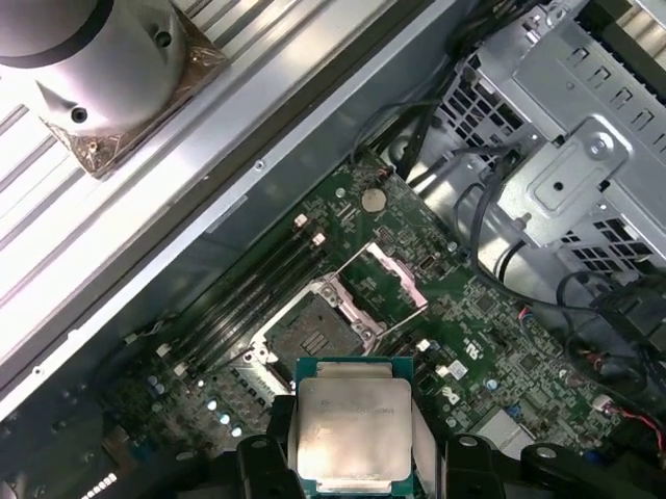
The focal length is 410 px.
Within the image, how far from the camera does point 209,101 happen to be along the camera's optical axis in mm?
368

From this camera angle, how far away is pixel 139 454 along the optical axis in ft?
1.046

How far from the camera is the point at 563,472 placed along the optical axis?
99 millimetres

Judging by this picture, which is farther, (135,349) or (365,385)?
(135,349)

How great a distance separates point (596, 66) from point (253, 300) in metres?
0.288

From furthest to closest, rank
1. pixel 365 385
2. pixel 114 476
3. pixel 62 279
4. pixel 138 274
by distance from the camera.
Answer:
pixel 62 279 > pixel 114 476 > pixel 138 274 > pixel 365 385

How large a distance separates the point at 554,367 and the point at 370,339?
150mm

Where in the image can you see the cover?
[394,283]

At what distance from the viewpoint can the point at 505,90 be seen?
26.3 centimetres

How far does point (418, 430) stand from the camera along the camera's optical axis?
14.0cm

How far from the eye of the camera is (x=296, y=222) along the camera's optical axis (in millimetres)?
324

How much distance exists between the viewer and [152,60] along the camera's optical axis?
32.2 cm

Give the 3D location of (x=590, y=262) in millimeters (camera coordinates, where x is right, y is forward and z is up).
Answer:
(210, 330, -7)

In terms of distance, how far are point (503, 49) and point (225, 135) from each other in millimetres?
230

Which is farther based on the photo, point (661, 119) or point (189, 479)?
point (661, 119)

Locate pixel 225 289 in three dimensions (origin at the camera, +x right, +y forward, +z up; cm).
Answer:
(-8.5, 33.5, -2.9)

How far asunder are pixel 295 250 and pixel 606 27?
0.259m

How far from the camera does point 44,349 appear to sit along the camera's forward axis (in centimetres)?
18.6
